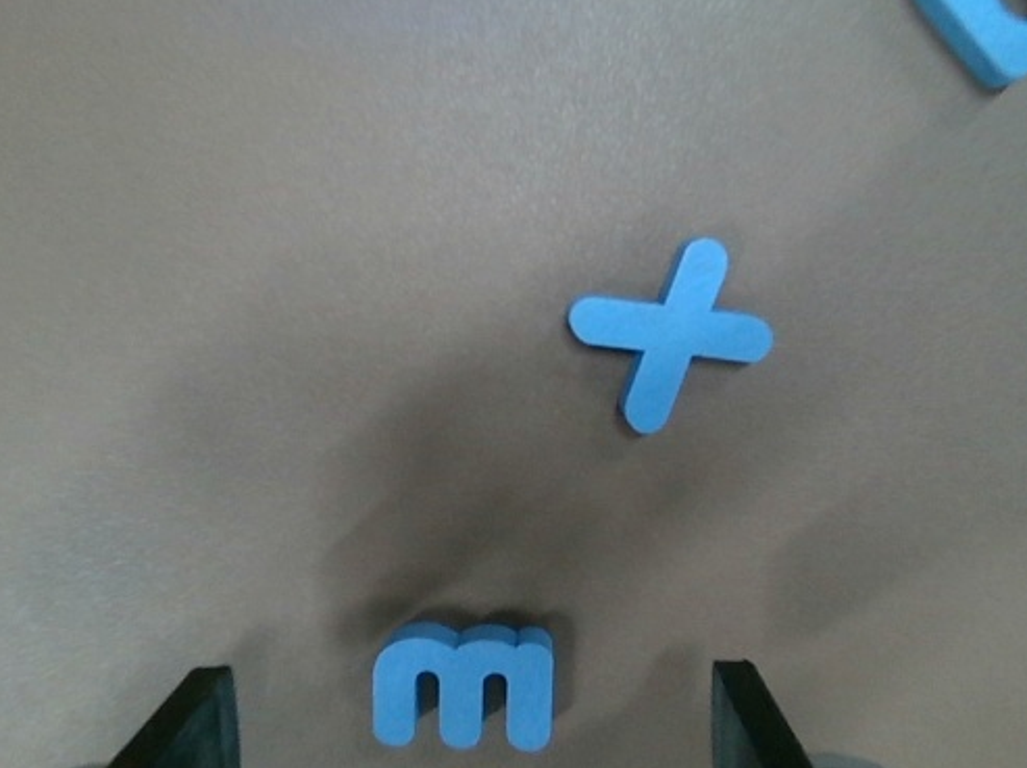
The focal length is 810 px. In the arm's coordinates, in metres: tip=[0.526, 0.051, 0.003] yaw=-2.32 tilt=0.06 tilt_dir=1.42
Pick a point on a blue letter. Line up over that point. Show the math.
Blue letter: pixel (467, 658)
Where the gripper would land: (476, 675)
Gap right in the picture ≈ -0.001 m
Gap up in the picture ≈ 0.004 m
Picture right, in the arm's axes = (cos(yaw), sin(yaw)) = (cos(-2.32), sin(-2.32)) = (-0.681, -0.732)
Picture up, in the arm's axes = (-sin(yaw), cos(yaw)) = (0.732, -0.681)
Move = gap right · picture right + gap up · picture up = -0.001 · (-0.681, -0.732) + 0.004 · (0.732, -0.681) = (0.004, -0.002) m
New position = tip + move = (0.526, 0.051) + (0.004, -0.002) = (0.530, 0.049) m
Length of the move = √(0.004² + (-0.002)²) = 0.004 m
Lined up before the move (within 0.02 m)? 0.004 < 0.02, so yes
